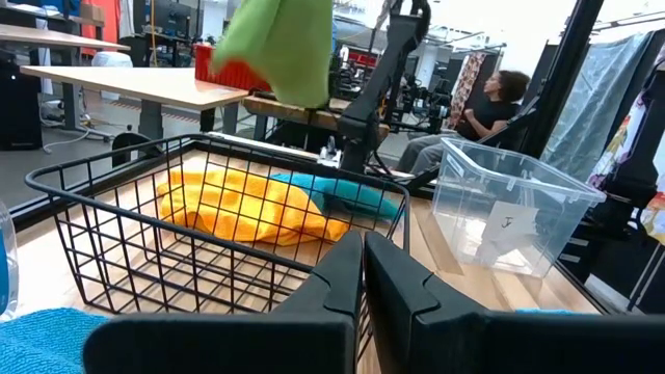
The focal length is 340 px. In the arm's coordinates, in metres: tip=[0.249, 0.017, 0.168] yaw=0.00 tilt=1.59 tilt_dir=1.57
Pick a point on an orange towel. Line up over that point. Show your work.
Orange towel: pixel (281, 218)
Where the gripper would land: below the picture
Gap right in the picture ≈ -0.059 m
Gap up in the picture ≈ 0.312 m
Picture right, in the arm's axes = (cos(yaw), sin(yaw)) = (cos(0.00), sin(0.00)) = (1.000, 0.000)
Picture up, in the arm's axes = (-sin(yaw), cos(yaw)) = (0.000, 1.000)
Move = gap right × picture right + gap up × picture up = -0.059 × (1.000, 0.000) + 0.312 × (0.000, 1.000) = (-0.059, 0.312) m
Goal = tip + move = (0.249, 0.017) + (-0.059, 0.312) = (0.190, 0.329) m
Distance to move = √((-0.059)² + 0.312²) = 0.318 m
Lined up before moving (within 0.02 m)? 0.318 ≥ 0.02, so no
